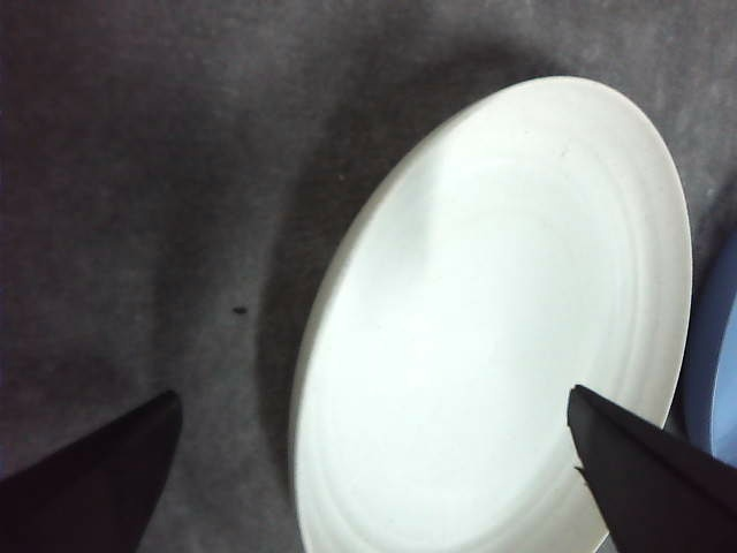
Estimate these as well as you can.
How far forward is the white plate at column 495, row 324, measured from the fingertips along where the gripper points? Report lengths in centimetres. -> 8.2 cm
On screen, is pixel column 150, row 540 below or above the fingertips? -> below
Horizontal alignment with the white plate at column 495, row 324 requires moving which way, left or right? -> right
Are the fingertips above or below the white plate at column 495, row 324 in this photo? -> below
